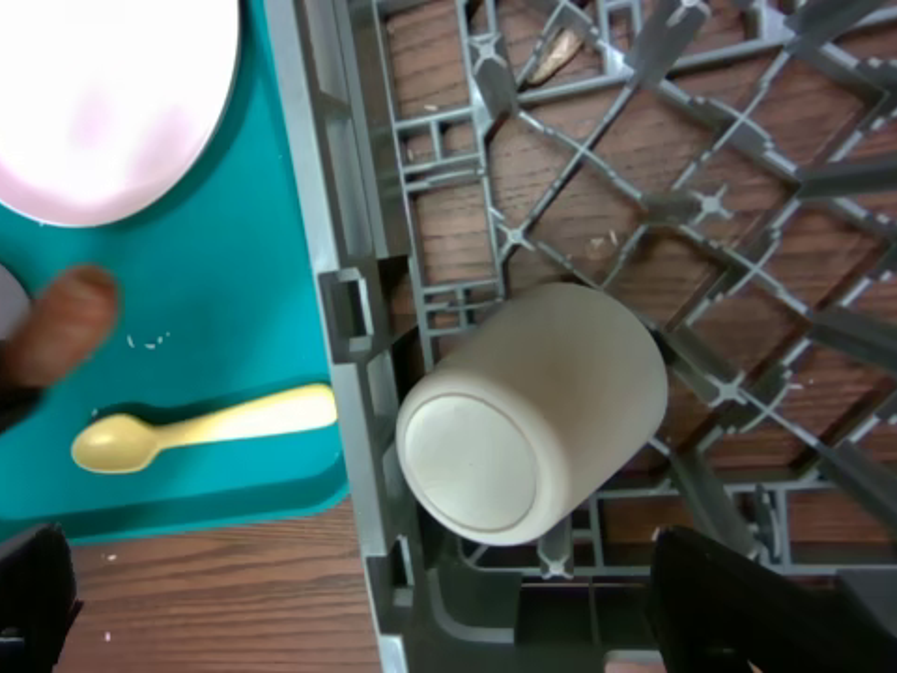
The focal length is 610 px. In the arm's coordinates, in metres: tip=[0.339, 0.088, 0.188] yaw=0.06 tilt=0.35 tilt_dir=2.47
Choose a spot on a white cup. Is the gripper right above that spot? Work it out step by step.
White cup: pixel (533, 412)
Going straight down, the gripper lands at: (438, 398)
Error right in the picture ≈ 0.026 m
Error up in the picture ≈ 0.001 m
Picture right, in the arm's axes = (cos(yaw), sin(yaw)) = (cos(0.06), sin(0.06)) = (0.998, 0.060)
Picture up, in the arm's axes = (-sin(yaw), cos(yaw)) = (-0.060, 0.998)
Move = error right * picture right + error up * picture up = 0.026 * (0.998, 0.060) + 0.001 * (-0.060, 0.998) = (0.026, 0.003) m
Goal = tip + move = (0.339, 0.088) + (0.026, 0.003) = (0.365, 0.091) m
Distance to move = sqrt(0.026^2 + 0.003^2) = 0.026 m
Lined up (within 0.02 m)? 0.026 >= 0.02, so no
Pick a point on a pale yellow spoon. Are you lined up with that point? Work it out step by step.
Pale yellow spoon: pixel (122, 442)
Going straight down, the gripper lands at: (438, 398)
Error right in the picture ≈ -0.186 m
Error up in the picture ≈ -0.071 m
Picture right, in the arm's axes = (cos(yaw), sin(yaw)) = (cos(0.06), sin(0.06)) = (0.998, 0.060)
Picture up, in the arm's axes = (-sin(yaw), cos(yaw)) = (-0.060, 0.998)
Move = error right * picture right + error up * picture up = -0.186 * (0.998, 0.060) + (-0.071) * (-0.060, 0.998) = (-0.181, -0.082) m
Goal = tip + move = (0.339, 0.088) + (-0.181, -0.082) = (0.158, 0.006) m
Distance to move = sqrt((-0.181)^2 + (-0.082)^2) = 0.199 m
Lined up (within 0.02 m)? 0.199 >= 0.02, so no
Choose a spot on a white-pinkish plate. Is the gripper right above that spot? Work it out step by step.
White-pinkish plate: pixel (75, 86)
Going straight down, the gripper lands at: (438, 398)
Error right in the picture ≈ -0.206 m
Error up in the picture ≈ 0.117 m
Picture right, in the arm's axes = (cos(yaw), sin(yaw)) = (cos(0.06), sin(0.06)) = (0.998, 0.060)
Picture up, in the arm's axes = (-sin(yaw), cos(yaw)) = (-0.060, 0.998)
Move = error right * picture right + error up * picture up = -0.206 * (0.998, 0.060) + 0.117 * (-0.060, 0.998) = (-0.213, 0.104) m
Goal = tip + move = (0.339, 0.088) + (-0.213, 0.104) = (0.126, 0.192) m
Distance to move = sqrt((-0.213)^2 + 0.104^2) = 0.237 m
Lined up (within 0.02 m)? 0.237 >= 0.02, so no
